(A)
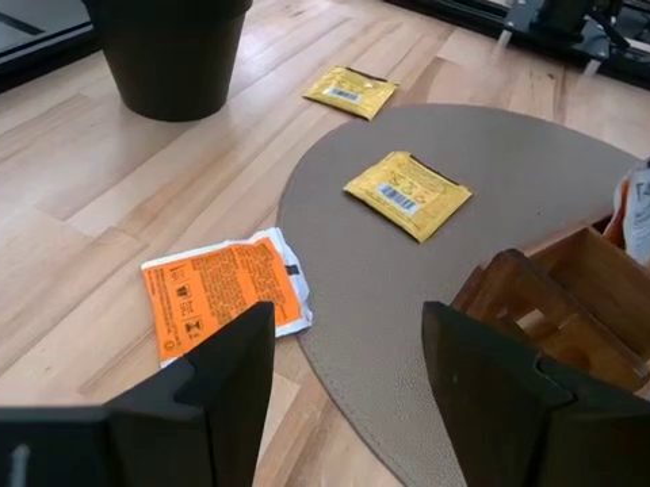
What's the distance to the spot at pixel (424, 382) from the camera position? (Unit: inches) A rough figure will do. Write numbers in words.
eight inches
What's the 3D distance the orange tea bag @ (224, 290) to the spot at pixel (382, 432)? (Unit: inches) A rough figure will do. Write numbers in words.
four inches
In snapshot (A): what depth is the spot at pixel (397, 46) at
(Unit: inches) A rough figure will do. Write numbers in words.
nineteen inches
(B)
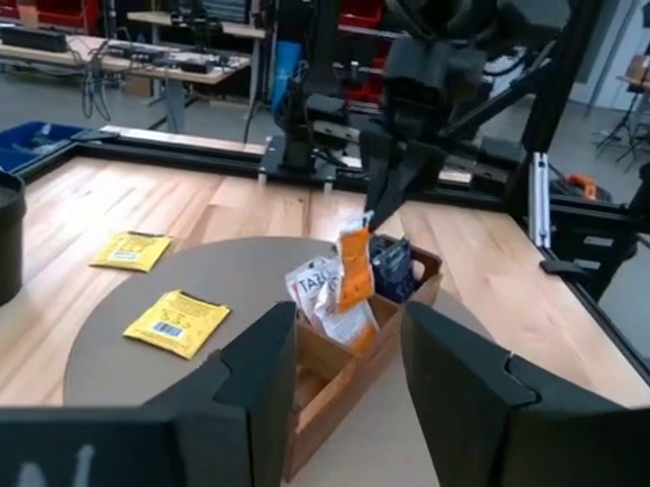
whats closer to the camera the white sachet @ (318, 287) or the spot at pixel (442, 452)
the spot at pixel (442, 452)
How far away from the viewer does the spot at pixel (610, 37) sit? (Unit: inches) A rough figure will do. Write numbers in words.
one hundred seventy-five inches
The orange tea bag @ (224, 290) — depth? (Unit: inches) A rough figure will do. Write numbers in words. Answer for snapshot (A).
nine inches
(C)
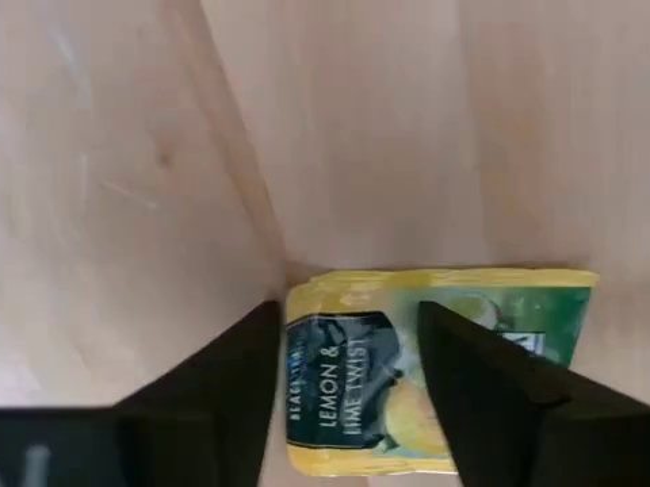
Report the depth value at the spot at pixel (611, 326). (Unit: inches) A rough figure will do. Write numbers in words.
five inches
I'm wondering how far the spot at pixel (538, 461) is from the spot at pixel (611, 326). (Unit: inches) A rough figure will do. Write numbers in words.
three inches
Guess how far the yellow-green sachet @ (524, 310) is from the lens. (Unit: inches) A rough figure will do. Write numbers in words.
four inches
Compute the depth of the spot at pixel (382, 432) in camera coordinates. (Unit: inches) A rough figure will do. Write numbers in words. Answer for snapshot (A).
eight inches
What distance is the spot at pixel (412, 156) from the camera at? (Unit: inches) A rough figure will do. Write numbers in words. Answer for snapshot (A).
thirteen inches
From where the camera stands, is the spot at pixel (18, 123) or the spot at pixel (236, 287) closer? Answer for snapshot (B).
the spot at pixel (236, 287)
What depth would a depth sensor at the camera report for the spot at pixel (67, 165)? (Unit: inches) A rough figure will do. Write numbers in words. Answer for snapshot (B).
twenty-six inches
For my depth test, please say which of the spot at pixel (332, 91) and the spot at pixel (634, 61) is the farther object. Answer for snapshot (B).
the spot at pixel (634, 61)
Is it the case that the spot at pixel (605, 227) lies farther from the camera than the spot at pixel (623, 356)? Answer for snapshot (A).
yes
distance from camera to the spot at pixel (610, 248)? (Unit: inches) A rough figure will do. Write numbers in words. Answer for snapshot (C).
four inches
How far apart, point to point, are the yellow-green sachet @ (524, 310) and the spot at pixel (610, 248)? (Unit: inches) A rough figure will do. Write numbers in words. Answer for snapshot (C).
one inch
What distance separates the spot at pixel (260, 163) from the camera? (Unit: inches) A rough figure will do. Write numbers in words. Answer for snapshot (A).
twelve inches
